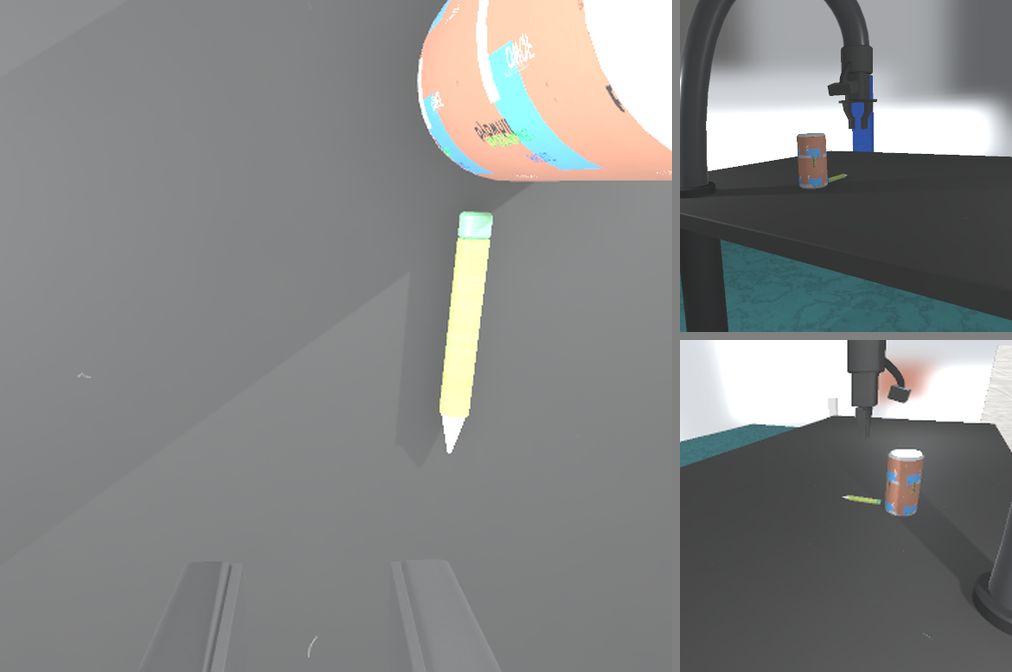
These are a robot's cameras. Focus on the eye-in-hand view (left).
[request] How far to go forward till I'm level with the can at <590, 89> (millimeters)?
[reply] about 16 millimeters
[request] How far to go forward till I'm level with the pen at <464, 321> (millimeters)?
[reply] about 118 millimeters
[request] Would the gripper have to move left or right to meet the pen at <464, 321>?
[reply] right
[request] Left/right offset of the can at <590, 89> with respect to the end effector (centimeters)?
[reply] 4.2 centimeters to the right
